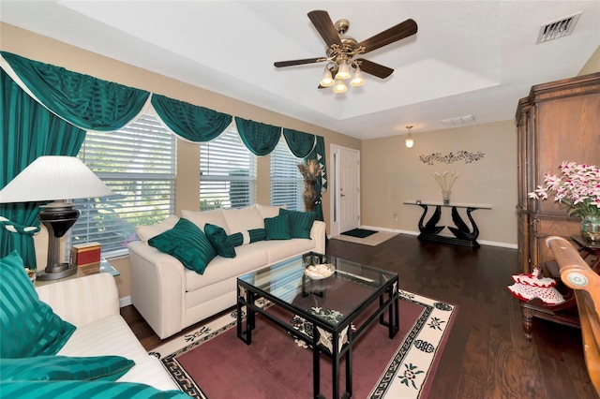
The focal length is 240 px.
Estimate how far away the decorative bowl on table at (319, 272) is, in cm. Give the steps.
Edge pixels: (304, 273), (334, 270)
Real size ≈ 26.2 cm
Size in the image = √((334 − 304)² + (273 − 270)²) = 30 px
Distance = focal length × real size ÷ size in the image = 240 × 26.2 ÷ 30 = 209.6 cm
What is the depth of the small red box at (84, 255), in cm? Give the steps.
Edge pixels: (71, 254), (101, 254)
Real size ≈ 24.2 cm
Size in the image = 101 − 71 = 30 px
Distance = focal length × real size ÷ size in the image = 240 × 24.2 ÷ 30 = 193.6 cm
